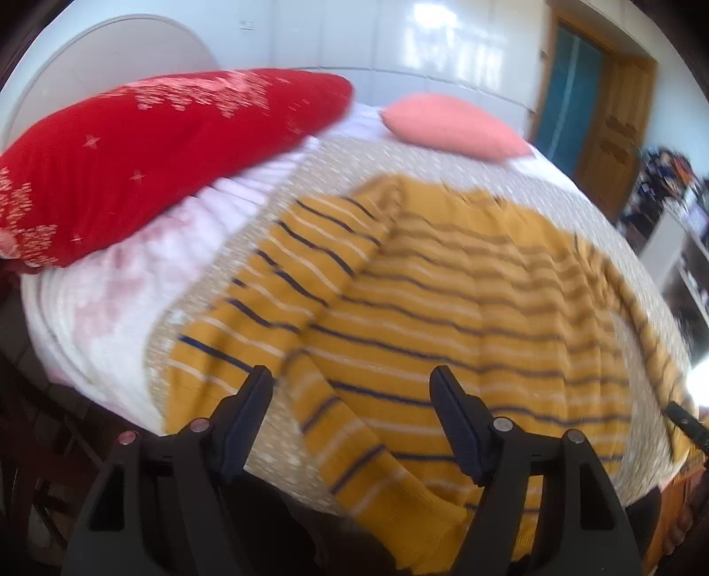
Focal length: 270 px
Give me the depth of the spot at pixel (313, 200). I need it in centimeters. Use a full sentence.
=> The range from the camera to the spot at pixel (313, 200) is 31.1 cm.
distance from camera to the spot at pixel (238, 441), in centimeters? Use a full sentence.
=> The spot at pixel (238, 441) lies at roughly 7.3 cm from the camera.
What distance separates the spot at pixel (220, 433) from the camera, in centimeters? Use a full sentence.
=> The distance between the lens and the spot at pixel (220, 433) is 6.8 cm.
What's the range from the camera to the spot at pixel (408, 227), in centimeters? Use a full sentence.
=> The camera is separated from the spot at pixel (408, 227) by 30.7 cm.
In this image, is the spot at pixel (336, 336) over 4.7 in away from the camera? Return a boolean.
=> true
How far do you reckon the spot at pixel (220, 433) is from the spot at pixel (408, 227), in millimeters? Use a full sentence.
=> The straight-line distance between the spot at pixel (220, 433) and the spot at pixel (408, 227) is 289 mm.
